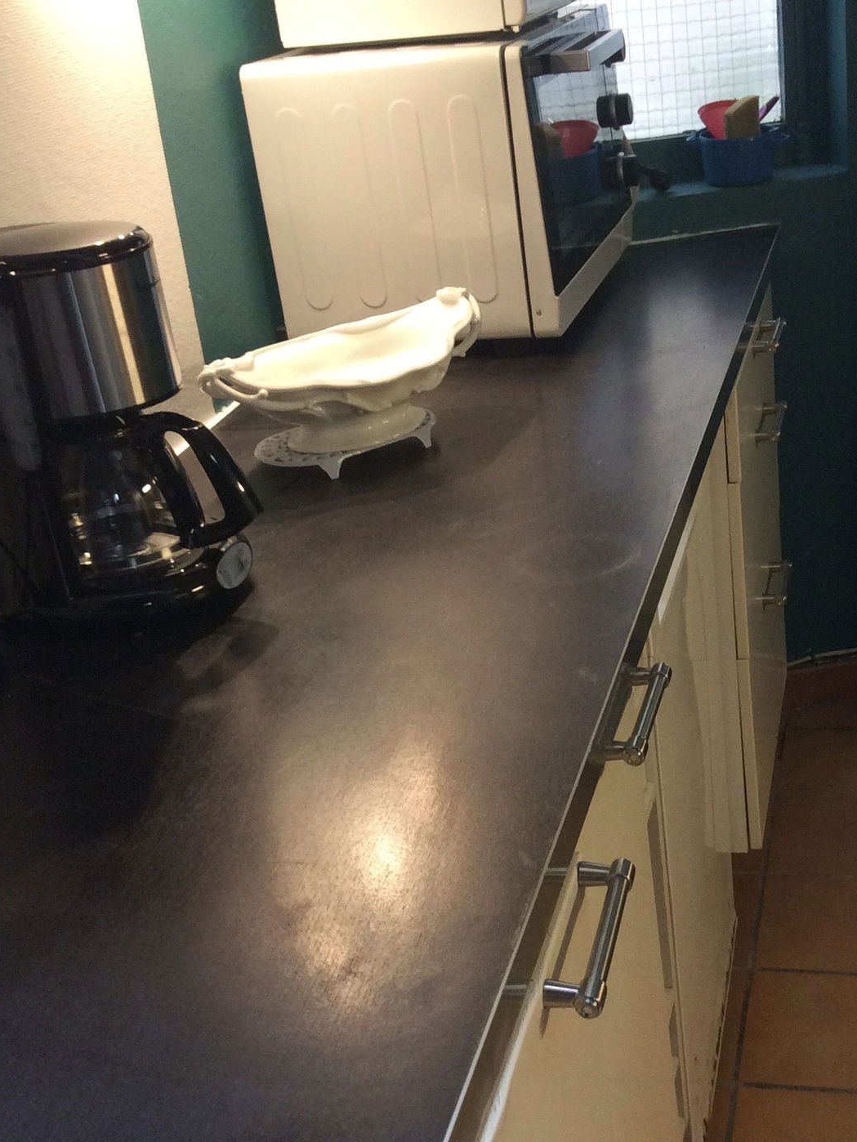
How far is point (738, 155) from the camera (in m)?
2.643
